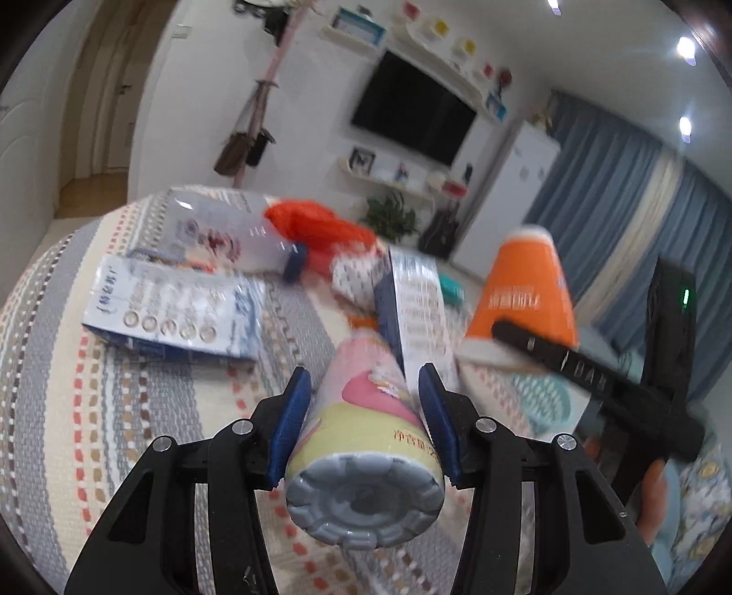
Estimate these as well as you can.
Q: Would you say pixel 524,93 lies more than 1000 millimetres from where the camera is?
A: Yes.
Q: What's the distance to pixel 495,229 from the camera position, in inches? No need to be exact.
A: 96
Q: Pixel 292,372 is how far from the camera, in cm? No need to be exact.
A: 20
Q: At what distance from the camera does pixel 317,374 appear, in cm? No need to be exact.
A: 21
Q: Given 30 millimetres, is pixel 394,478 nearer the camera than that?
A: No.
